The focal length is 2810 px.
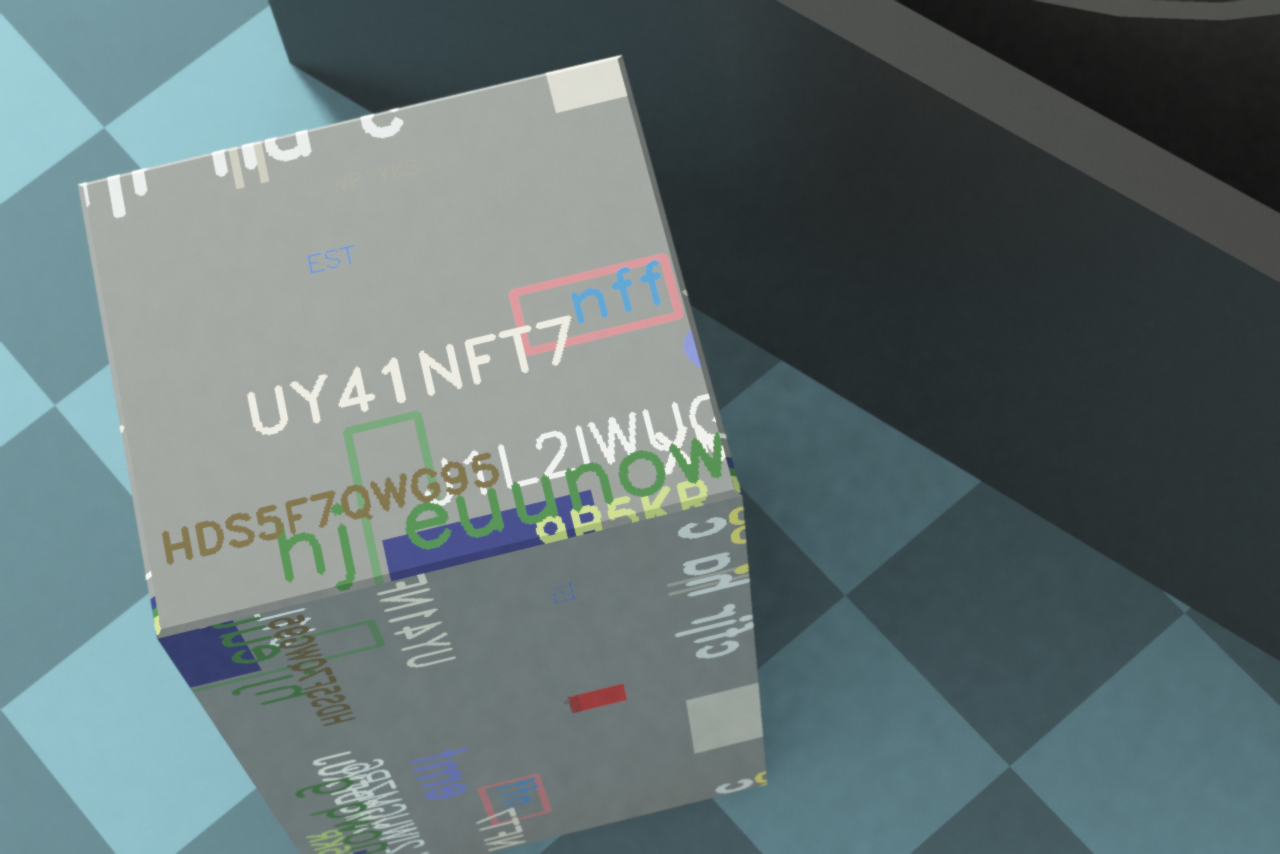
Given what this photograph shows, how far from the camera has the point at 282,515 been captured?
0.355 metres

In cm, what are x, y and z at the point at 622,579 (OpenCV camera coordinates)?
(-0.2, 2.0, 36.9)

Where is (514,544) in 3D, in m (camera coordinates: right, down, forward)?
(-0.016, 0.015, 0.352)

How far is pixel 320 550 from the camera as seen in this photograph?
353 mm

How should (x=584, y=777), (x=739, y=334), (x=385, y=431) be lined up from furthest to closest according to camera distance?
(x=739, y=334) > (x=584, y=777) > (x=385, y=431)

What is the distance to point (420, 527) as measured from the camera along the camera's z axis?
35.3 cm

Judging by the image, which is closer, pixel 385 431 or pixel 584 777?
pixel 385 431

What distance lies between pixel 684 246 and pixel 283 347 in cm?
13.3

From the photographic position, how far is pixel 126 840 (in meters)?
0.473

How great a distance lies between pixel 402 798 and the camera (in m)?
0.430

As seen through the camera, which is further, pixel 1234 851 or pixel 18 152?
pixel 18 152

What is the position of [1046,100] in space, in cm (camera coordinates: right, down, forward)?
(5.5, -4.4, 38.1)

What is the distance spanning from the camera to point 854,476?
49.0cm

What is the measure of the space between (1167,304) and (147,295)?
14.0 centimetres

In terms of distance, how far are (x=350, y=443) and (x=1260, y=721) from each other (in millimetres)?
184

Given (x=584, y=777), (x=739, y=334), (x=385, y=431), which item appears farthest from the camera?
(x=739, y=334)

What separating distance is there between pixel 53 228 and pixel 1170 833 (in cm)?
22.9

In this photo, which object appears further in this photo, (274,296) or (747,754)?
(747,754)

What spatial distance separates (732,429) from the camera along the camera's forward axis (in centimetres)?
49.6

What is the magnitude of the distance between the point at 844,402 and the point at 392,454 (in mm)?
154

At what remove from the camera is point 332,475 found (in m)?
0.357

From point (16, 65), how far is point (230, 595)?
0.216 m

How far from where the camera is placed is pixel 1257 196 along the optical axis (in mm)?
464
